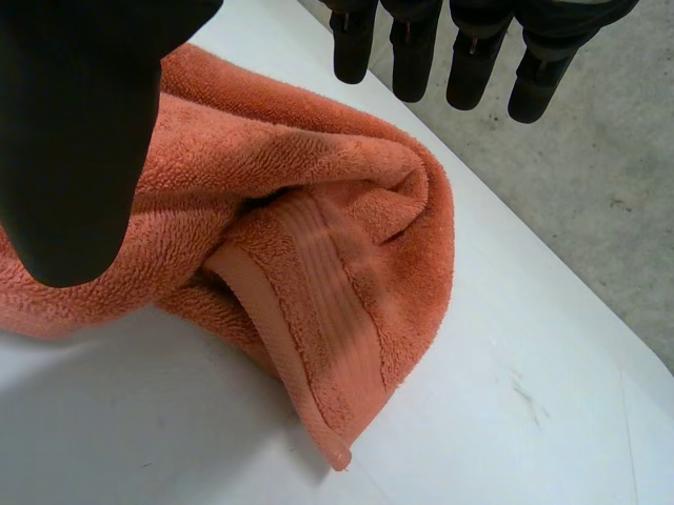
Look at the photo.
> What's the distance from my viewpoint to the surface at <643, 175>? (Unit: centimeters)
around 54.3 cm
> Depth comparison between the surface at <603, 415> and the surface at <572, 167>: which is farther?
the surface at <572, 167>
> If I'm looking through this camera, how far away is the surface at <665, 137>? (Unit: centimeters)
around 52.1 cm
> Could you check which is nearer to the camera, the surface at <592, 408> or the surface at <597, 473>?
the surface at <597, 473>
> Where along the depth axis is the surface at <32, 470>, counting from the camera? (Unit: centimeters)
around 11.9 cm
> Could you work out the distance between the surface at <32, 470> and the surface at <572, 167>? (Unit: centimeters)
around 65.3 cm
